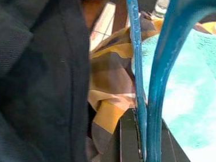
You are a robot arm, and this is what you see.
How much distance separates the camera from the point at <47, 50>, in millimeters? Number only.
175
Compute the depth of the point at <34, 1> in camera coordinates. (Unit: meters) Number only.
0.184
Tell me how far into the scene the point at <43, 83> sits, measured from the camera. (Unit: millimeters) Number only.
164
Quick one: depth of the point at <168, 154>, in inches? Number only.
3.0
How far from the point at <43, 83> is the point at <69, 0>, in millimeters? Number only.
86
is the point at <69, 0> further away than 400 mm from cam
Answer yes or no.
No.
